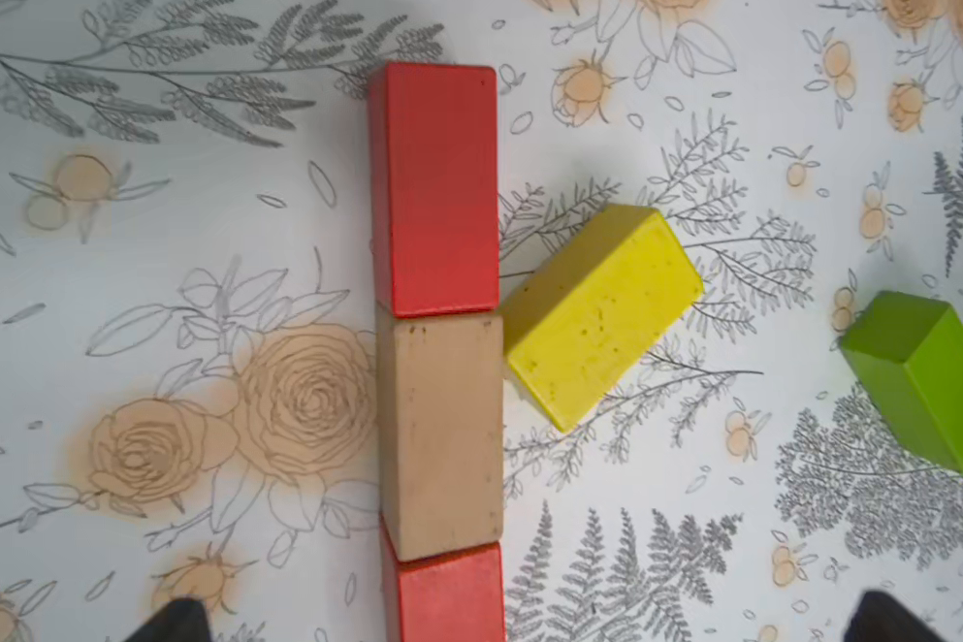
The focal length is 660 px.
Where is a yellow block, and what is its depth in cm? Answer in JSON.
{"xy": [602, 313], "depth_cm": 18.1}
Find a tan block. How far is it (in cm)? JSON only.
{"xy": [441, 433], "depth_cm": 16.8}
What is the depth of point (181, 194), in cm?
16.7
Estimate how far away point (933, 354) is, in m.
0.233
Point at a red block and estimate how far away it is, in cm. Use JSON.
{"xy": [434, 187], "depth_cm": 16.1}
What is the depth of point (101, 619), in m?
0.171
